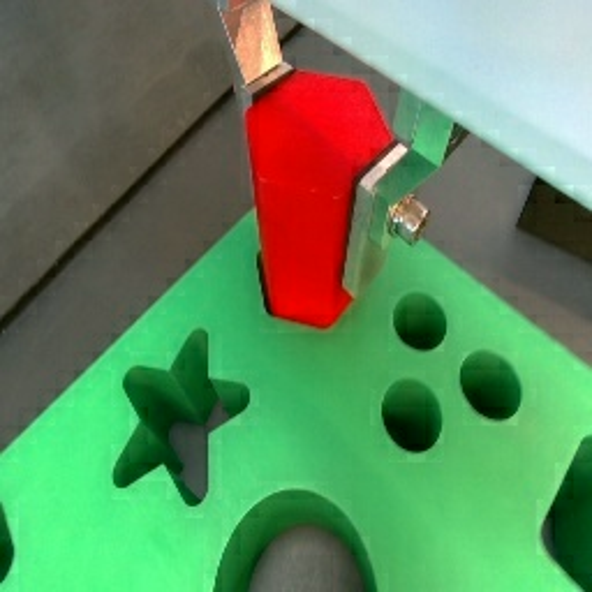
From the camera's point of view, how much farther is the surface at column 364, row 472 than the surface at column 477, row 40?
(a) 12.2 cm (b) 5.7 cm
b
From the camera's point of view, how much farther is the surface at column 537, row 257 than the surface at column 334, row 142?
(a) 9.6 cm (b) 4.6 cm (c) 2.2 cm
a
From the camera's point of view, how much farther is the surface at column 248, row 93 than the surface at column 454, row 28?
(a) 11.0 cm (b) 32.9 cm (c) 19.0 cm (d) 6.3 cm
d
